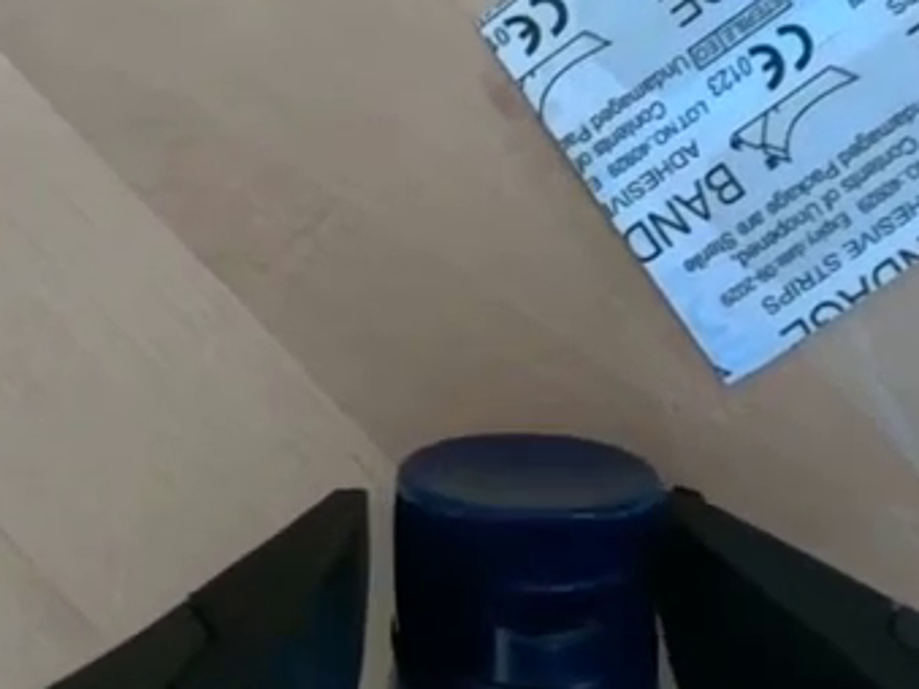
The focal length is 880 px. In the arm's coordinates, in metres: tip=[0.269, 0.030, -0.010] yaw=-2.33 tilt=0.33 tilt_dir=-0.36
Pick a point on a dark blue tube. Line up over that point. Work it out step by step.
Dark blue tube: at (524, 630)
Where the gripper would land: (522, 531)
Offset right in the image ≈ 0.001 m
Offset up in the image ≈ -0.005 m
Image right, in the arm's axes = (cos(yaw), sin(yaw)) = (cos(-2.33), sin(-2.33)) = (-0.688, -0.725)
Image up, in the arm's axes = (-sin(yaw), cos(yaw)) = (0.725, -0.688)
Move = offset right × image right + offset up × image up = 0.001 × (-0.688, -0.725) + (-0.005) × (0.725, -0.688) = (-0.004, 0.003) m
Goal = tip + move = (0.269, 0.030) + (-0.004, 0.003) = (0.265, 0.033) m
Length of the move = √((-0.004)² + 0.003²) = 0.005 m
Already lined up (within 0.02 m)? 0.005 < 0.02, so yes
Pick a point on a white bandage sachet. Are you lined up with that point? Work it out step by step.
White bandage sachet: at (849, 88)
Where the gripper would land: (522, 531)
Offset right in the image ≈ 0.038 m
Offset up in the image ≈ 0.054 m
Image right, in the arm's axes = (cos(yaw), sin(yaw)) = (cos(-2.33), sin(-2.33)) = (-0.688, -0.725)
Image up, in the arm's axes = (-sin(yaw), cos(yaw)) = (0.725, -0.688)
Move = offset right × image right + offset up × image up = 0.038 × (-0.688, -0.725) + 0.054 × (0.725, -0.688) = (0.013, -0.065) m
Goal = tip + move = (0.269, 0.030) + (0.013, -0.065) = (0.282, -0.035) m
Length of the move = √(0.013² + (-0.065)²) = 0.066 m
Lined up (within 0.02 m)? 0.066 ≥ 0.02, so no
